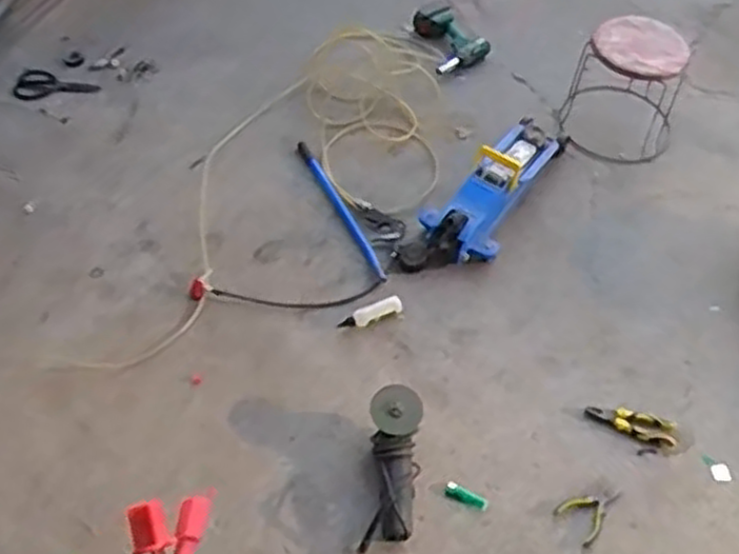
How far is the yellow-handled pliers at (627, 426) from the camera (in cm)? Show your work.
Edge pixels: (583, 412), (678, 438)
Real size parallel to the image plane ≈ 20.8 cm
Apparent size = √((678 − 583)² + (438 − 412)²) = 98 px
Focal length ≈ 800 px
Depth = focal length × real size / apparent size = 800 × 20.8 / 98 = 169.8 cm
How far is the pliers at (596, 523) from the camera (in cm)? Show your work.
Edge pixels: (553, 514), (621, 493)
Real size parallel to the image plane ≈ 14.0 cm
Apparent size = √((621 − 553)² + (514 − 493)²) = 71 px
Depth = focal length × real size / apparent size = 800 × 14.0 / 71 = 157.7 cm
